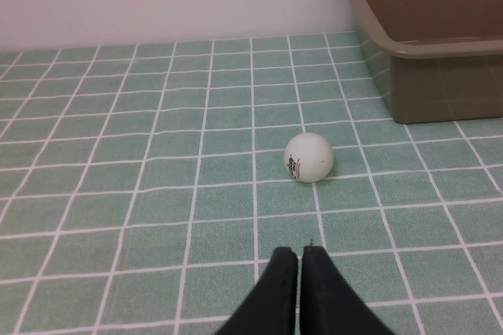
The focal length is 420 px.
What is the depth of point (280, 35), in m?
0.551
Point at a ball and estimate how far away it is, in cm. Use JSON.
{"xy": [308, 151], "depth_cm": 31.4}
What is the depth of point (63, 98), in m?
0.432
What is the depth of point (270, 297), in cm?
8.6
